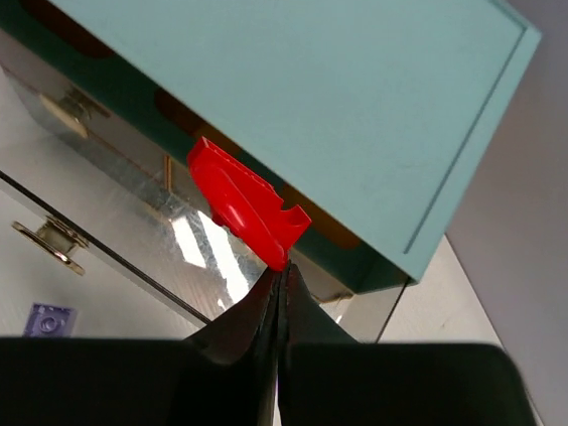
- I'm trying to tell which is farther from the camera, the point at column 6, row 114 or the point at column 147, row 137. Answer in a sentence.
- Between the point at column 147, row 137 and the point at column 6, row 114, the one that lies farther from the camera is the point at column 6, row 114.
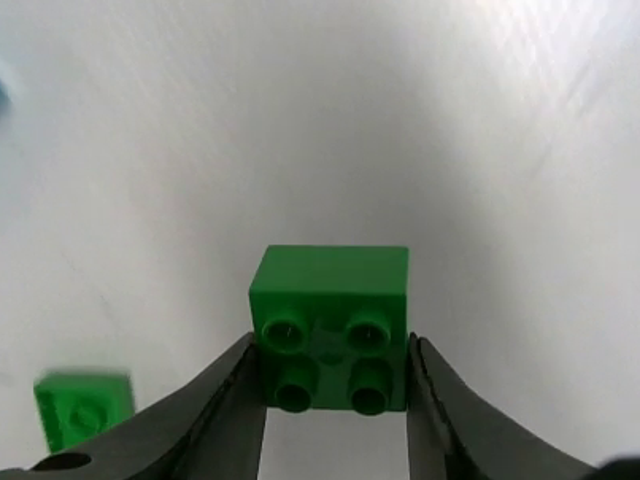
- I'm trying to tell which is farther from the camera, the point at column 251, row 102 or the point at column 275, row 369. Answer in a sentence.
- Between the point at column 275, row 369 and the point at column 251, row 102, the one that lies farther from the camera is the point at column 251, row 102.
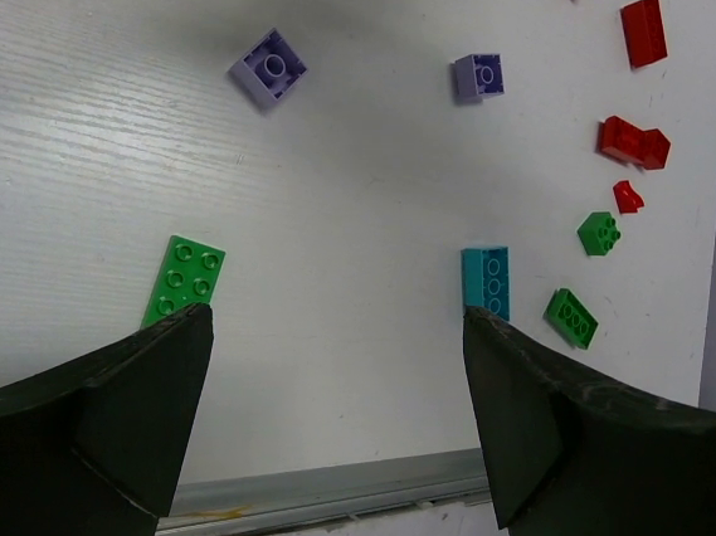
- I'm trying to tell which is farther from the camera, the point at column 627, row 96 or the point at column 402, row 132. Answer in a sentence.
- Between the point at column 402, row 132 and the point at column 627, row 96, the one that lies farther from the camera is the point at column 627, row 96.
